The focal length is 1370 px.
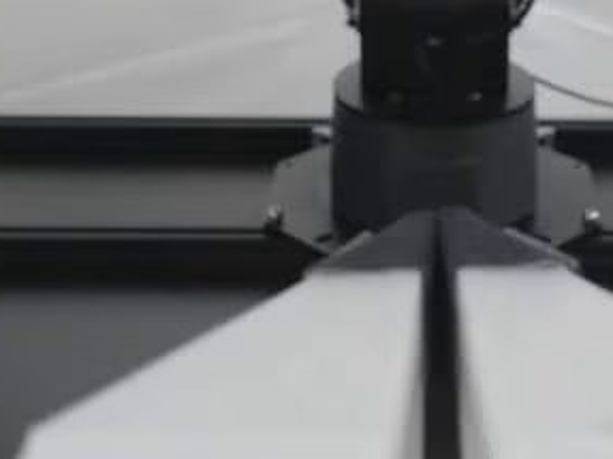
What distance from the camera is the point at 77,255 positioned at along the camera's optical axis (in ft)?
2.55

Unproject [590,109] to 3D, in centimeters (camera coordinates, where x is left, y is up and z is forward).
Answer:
(-20.0, 8.4, 94.7)

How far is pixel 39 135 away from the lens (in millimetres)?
914

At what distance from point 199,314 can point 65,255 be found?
3.76 inches

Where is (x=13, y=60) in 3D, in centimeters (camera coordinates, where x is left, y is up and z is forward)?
(20.1, 11.7, 96.5)

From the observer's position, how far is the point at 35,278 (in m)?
0.77

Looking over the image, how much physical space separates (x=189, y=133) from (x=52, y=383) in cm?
26.3

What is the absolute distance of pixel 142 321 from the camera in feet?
2.39

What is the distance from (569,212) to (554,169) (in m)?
0.06

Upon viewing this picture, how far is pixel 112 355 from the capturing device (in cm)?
70.2

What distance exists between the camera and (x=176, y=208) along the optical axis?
84.0 centimetres

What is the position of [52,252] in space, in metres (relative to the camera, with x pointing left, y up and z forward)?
(0.140, -0.013, 0.777)

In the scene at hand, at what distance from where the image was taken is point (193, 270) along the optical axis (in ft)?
2.52

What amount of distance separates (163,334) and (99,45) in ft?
1.03

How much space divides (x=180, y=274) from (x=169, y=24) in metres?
0.26

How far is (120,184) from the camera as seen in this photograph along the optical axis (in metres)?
0.87

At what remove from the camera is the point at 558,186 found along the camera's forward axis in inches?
30.84
